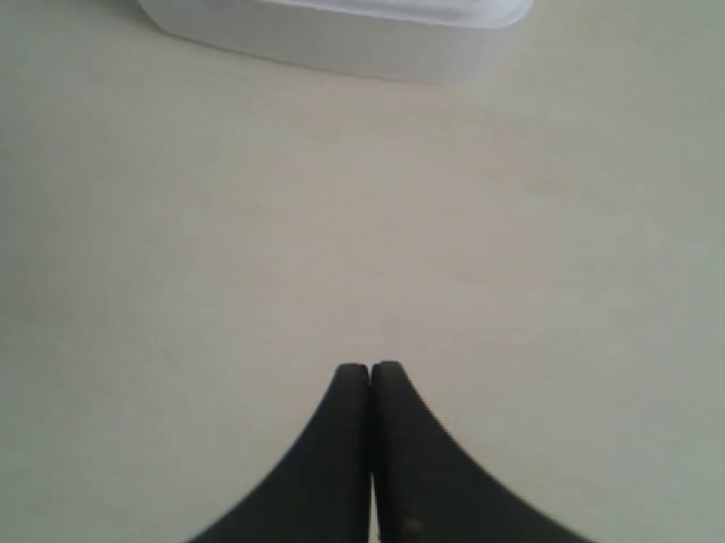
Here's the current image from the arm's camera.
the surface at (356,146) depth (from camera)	27 centimeters
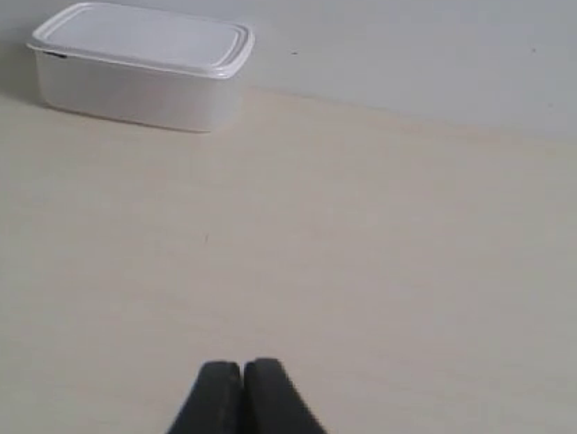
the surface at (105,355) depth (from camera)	37 centimeters
